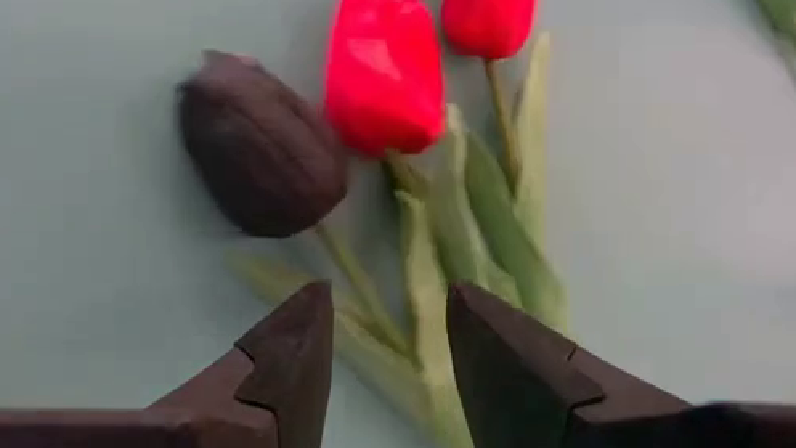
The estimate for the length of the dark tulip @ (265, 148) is 4.3 cm.
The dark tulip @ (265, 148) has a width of 3.0 cm.
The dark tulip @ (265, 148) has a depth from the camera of 11.6 cm.
